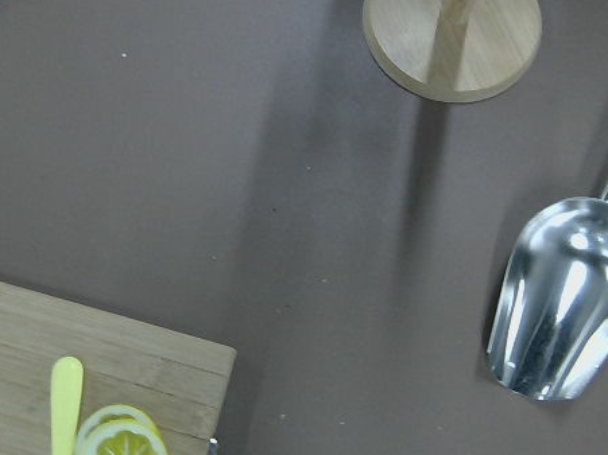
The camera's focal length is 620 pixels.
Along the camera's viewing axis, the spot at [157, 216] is 48cm out.
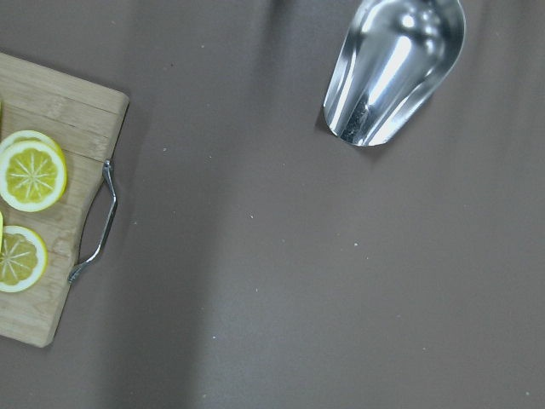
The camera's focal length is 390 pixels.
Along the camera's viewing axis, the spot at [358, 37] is 35cm out.
